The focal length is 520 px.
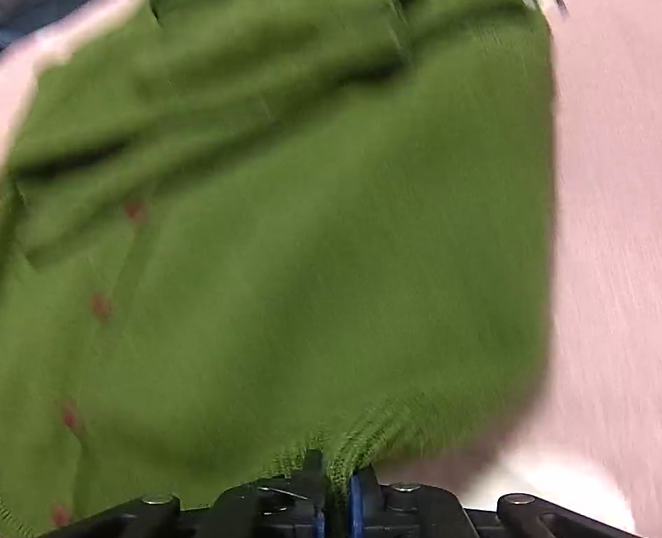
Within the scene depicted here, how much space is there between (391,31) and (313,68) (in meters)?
0.048

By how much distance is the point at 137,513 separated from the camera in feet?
0.261

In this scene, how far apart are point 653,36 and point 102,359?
346mm

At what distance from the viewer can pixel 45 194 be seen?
1.193ft

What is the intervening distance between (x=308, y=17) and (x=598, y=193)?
0.630 ft

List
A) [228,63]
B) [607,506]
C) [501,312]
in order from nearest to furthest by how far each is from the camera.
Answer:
[607,506] < [501,312] < [228,63]

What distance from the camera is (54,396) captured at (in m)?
0.271

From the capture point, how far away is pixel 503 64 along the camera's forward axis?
23.2 centimetres

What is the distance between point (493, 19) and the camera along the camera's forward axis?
249mm

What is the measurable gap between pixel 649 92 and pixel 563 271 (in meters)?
0.109

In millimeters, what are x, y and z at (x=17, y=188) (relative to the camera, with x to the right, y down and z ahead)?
(-260, -76, 375)

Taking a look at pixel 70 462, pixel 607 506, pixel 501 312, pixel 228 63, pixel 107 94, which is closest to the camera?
pixel 607 506

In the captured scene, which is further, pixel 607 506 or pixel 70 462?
pixel 70 462

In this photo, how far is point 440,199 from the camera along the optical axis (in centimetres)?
21.5

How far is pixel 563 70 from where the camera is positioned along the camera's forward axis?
0.240 meters

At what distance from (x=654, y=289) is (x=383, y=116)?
0.475 feet

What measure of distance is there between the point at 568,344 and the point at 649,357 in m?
0.033

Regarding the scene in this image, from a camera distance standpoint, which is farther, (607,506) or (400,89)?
(400,89)

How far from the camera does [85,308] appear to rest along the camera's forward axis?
0.292m

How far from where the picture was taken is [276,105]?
0.283m

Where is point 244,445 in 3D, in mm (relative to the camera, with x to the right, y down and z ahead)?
(-36, 73, 205)

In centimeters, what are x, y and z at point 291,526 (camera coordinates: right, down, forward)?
(-0.7, 4.7, 8.7)

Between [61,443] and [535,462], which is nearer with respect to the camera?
[535,462]
